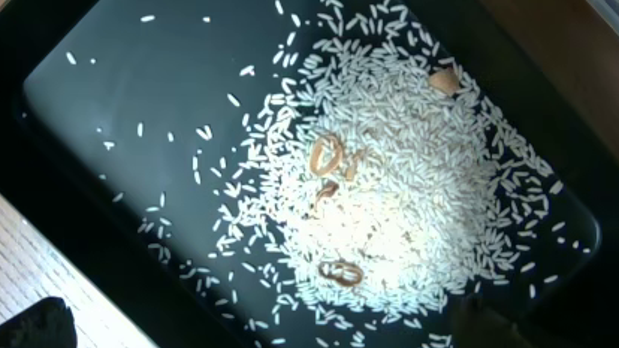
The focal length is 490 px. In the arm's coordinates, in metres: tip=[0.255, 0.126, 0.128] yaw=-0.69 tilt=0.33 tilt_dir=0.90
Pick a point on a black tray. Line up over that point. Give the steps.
Black tray: pixel (24, 135)
Where the gripper would land: (259, 186)
Offset right in the image: about -0.111 m
Offset up in the image: about 0.023 m
Image right, in the arm's axes = (cos(yaw), sin(yaw)) = (cos(-0.69), sin(-0.69)) = (0.771, -0.637)
Image up, in the arm's axes = (-sin(yaw), cos(yaw)) = (0.637, 0.771)
Move = offset right * image right + offset up * image up = -0.111 * (0.771, -0.637) + 0.023 * (0.637, 0.771) = (-0.071, 0.088) m
Goal = tip + move = (0.255, 0.126) + (-0.071, 0.088) = (0.184, 0.214) m
Distance to move = sqrt((-0.071)^2 + 0.088^2) = 0.113 m
Lined up before the move (within 0.02 m)? 0.113 >= 0.02, so no
